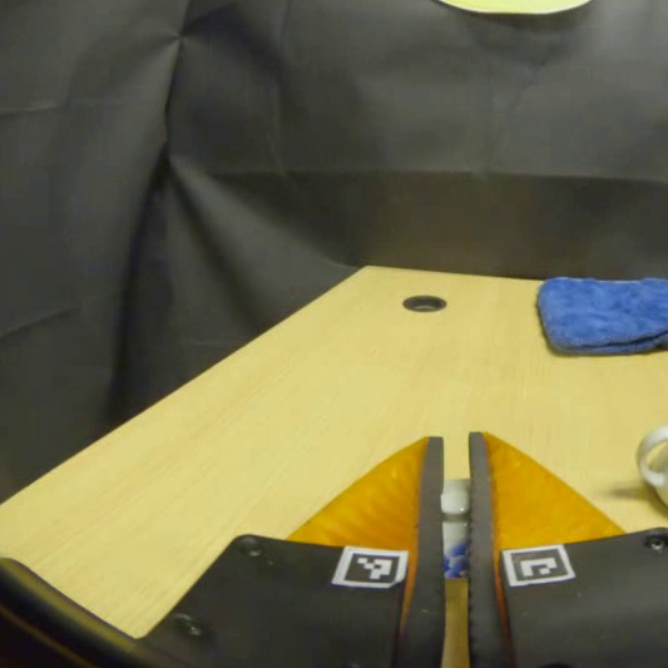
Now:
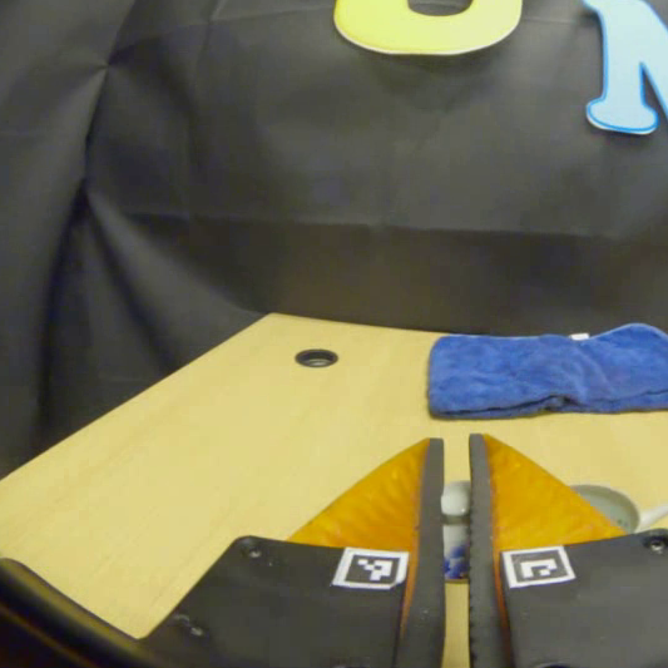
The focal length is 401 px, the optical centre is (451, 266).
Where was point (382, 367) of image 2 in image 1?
[492, 310]
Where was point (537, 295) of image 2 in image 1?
[634, 244]
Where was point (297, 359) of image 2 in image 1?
[405, 305]
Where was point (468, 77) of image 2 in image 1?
[557, 36]
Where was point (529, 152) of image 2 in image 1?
[623, 105]
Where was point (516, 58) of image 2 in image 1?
[601, 19]
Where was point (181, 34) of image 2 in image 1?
[259, 1]
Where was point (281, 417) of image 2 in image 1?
[403, 356]
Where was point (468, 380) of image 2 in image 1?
[585, 316]
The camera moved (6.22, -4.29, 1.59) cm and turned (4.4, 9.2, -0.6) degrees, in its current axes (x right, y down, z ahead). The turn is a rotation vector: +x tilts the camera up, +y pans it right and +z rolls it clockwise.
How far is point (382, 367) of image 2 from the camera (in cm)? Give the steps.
In image 1: (492, 310)
Lens distortion: too large to triangulate
Estimated depth: about 51.9 cm
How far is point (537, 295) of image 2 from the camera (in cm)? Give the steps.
In image 1: (634, 244)
Lens distortion: too large to triangulate
Estimated depth: about 65.3 cm
